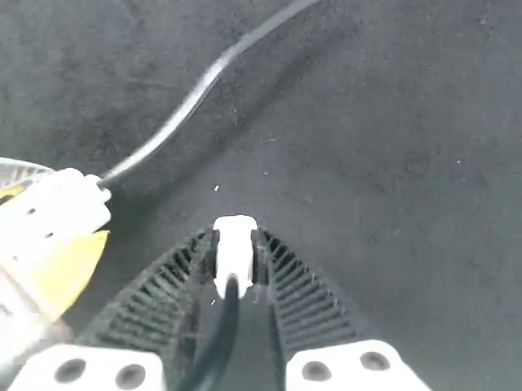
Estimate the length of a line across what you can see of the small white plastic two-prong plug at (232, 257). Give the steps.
Real size ~ 1.3 cm
Edges: (215, 257), (255, 257)
Apparent size = 255 - 215 = 40 px
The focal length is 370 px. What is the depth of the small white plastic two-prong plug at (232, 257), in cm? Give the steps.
Depth = focal length * real size / apparent size = 370 * 1.3 / 40 = 12.0 cm
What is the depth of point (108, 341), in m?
0.080
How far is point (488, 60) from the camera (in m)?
0.181
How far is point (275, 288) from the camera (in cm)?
10.0
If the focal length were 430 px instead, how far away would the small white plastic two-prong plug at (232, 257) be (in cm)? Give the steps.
Depth = focal length * real size / apparent size = 430 * 1.3 / 40 = 14.0 cm
